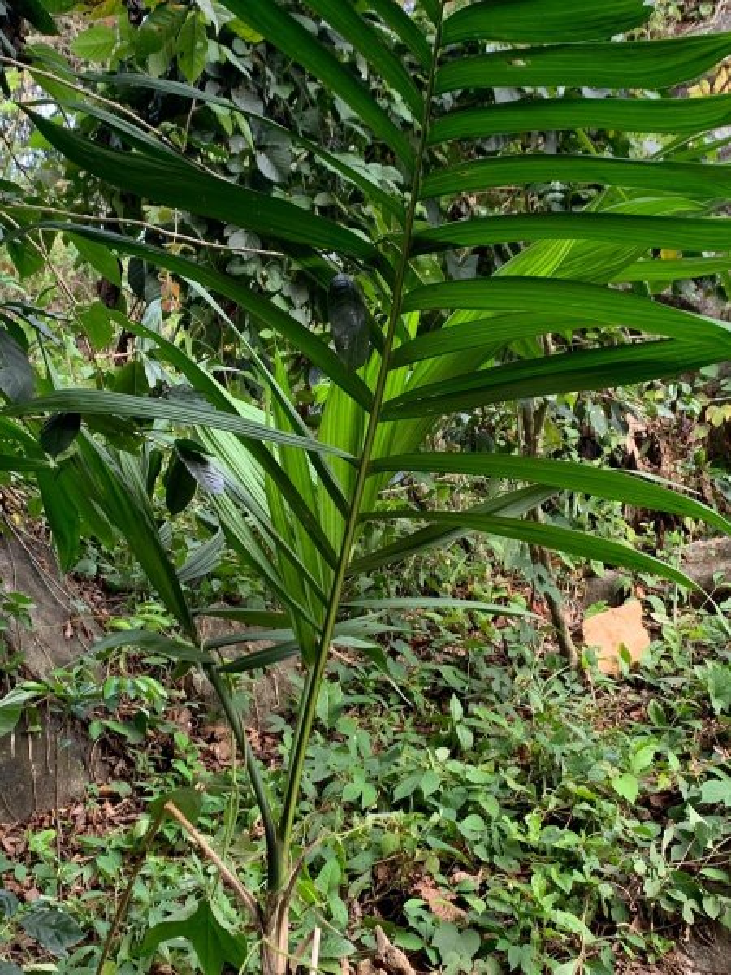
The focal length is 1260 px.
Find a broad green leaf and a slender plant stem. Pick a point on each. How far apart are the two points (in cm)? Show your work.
Broad green leaf: at (200, 190), depth ≈ 127.1 cm
Slender plant stem: at (255, 782), depth ≈ 154.9 cm
Offset in the image plane ≈ 66.5 cm
Depth offset = 154.9 − 127.1 = 27.8 cm
Straight-line distance = √(offset in the image plane² + depth offset²) = √(66.5² + 27.8²) = 72.1 cm
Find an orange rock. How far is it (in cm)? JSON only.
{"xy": [616, 636], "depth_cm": 391.5}
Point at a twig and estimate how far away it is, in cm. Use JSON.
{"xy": [218, 863], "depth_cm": 144.9}
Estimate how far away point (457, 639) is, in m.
3.77
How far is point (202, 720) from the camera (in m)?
3.41
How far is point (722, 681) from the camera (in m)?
3.45
